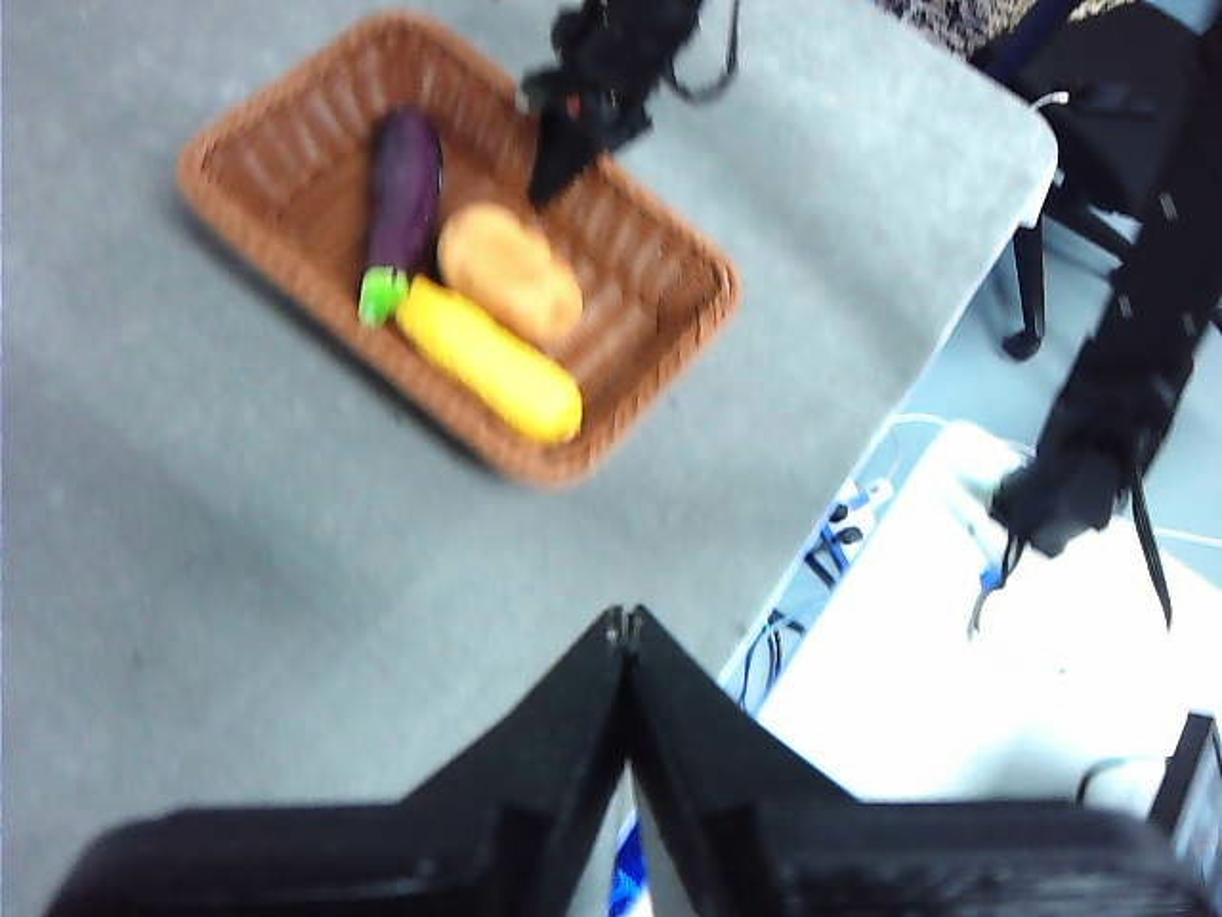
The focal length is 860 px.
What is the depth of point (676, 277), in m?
0.589
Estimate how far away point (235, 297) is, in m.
0.559
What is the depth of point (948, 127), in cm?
78.4
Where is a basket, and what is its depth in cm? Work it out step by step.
Pixel: (277, 172)
Opposite edges: (273, 84), (651, 399)
Size in the image = √((651 − 273)² + (399 − 84)²) = 492 px
Real size ≈ 31.0 cm
Depth = focal length × real size ÷ size in the image = 860 × 31.0 ÷ 492 = 54.2 cm
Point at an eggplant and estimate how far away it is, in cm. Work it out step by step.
Pixel: (405, 144)
Opposite edges: (373, 214), (436, 220)
Size in the image = √((436 − 373)² + (220 − 214)²) = 63 px
Real size ≈ 3.9 cm
Depth = focal length × real size ÷ size in the image = 860 × 3.9 ÷ 63 = 53.2 cm
